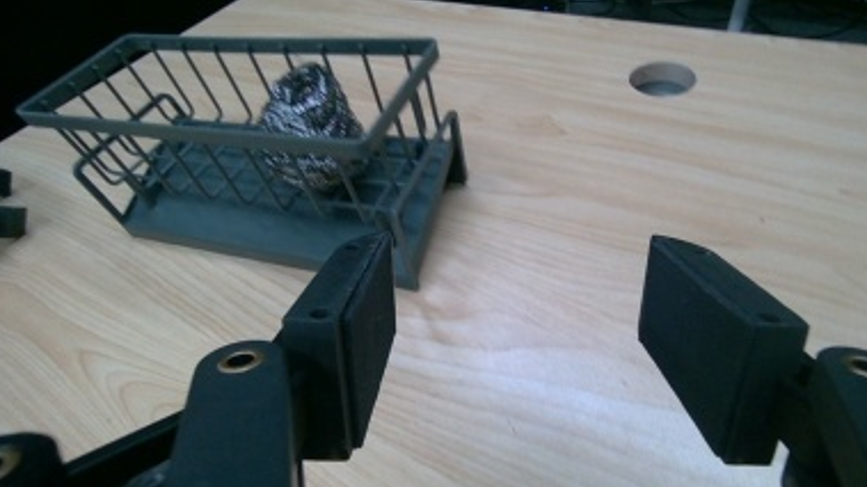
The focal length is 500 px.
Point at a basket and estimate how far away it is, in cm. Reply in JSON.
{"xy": [204, 200], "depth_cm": 33.4}
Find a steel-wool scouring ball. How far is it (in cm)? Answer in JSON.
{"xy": [307, 110], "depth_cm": 24.8}
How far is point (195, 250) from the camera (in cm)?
33.6
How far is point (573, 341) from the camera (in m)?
0.253
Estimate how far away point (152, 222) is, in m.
0.340
